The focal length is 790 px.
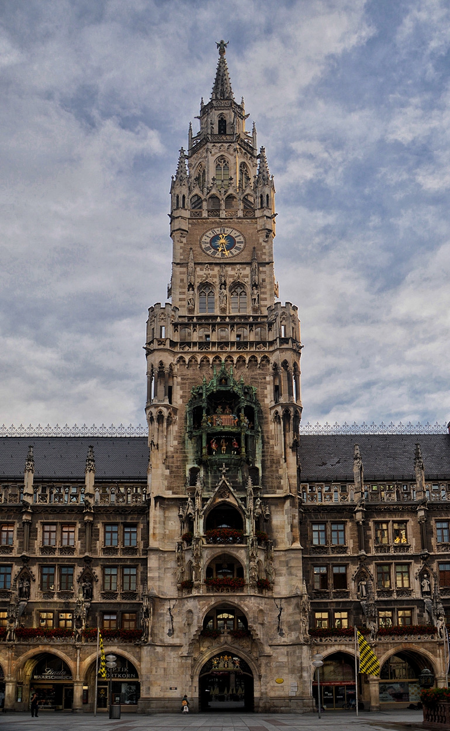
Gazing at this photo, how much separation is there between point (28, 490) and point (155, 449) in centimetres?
1092

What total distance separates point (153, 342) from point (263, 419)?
36.5ft

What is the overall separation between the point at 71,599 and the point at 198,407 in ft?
58.6

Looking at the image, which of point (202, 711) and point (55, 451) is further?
point (55, 451)

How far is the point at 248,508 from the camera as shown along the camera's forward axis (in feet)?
195

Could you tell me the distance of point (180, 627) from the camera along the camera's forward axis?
2270 inches

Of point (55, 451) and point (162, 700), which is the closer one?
point (162, 700)

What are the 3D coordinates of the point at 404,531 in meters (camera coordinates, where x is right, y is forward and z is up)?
(14.53, 63.81, -13.44)

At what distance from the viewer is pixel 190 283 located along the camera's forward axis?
227 ft

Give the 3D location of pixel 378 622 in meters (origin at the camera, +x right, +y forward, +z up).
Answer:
(11.85, 60.72, -19.76)

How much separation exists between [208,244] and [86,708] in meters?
39.6

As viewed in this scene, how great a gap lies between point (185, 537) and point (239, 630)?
7.76 m

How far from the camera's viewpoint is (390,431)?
74.2 metres

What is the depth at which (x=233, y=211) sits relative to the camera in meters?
73.1

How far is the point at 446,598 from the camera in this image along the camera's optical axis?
6194 cm

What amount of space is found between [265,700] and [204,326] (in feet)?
97.9

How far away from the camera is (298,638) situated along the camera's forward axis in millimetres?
57094

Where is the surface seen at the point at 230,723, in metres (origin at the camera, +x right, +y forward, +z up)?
(0.31, 43.66, -19.80)

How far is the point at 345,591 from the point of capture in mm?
61688

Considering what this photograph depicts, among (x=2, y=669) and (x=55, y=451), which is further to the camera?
(x=55, y=451)

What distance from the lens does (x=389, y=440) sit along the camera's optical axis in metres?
72.8
